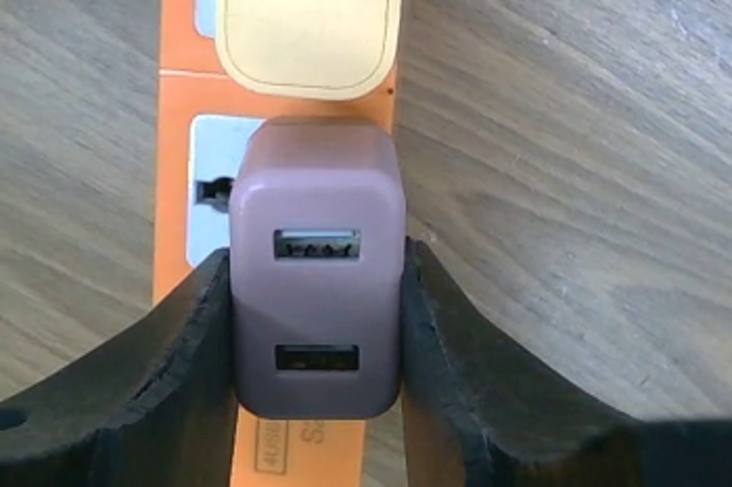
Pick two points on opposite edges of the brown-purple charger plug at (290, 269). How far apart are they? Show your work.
True size ≈ 2.5 cm
Endpoints: (231, 269), (402, 269)
Size in pixels = 402 - 231 = 171 px
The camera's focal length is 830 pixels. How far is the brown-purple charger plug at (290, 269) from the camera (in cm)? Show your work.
Depth = focal length * true size / size in pixels = 830 * 2.5 / 171 = 12.1 cm
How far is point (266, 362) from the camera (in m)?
0.125
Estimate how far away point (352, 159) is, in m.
0.124
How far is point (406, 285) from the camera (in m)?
0.124
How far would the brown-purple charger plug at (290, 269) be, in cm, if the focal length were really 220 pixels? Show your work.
Depth = focal length * true size / size in pixels = 220 * 2.5 / 171 = 3.2 cm
